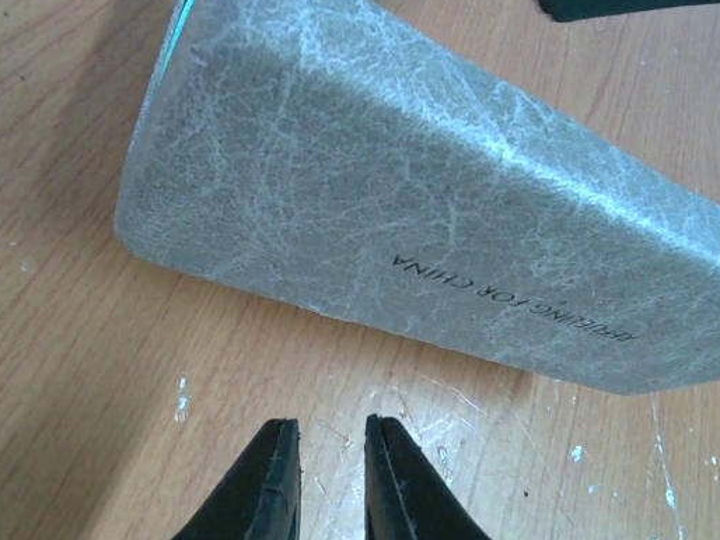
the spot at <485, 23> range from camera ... 23.2 centimeters
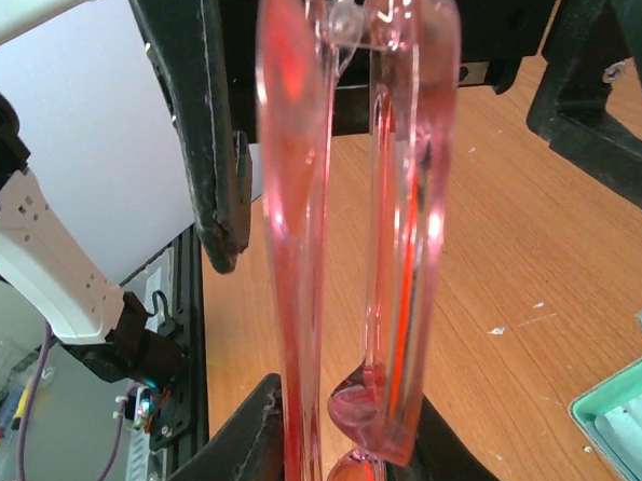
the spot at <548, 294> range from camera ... 33.0 centimeters
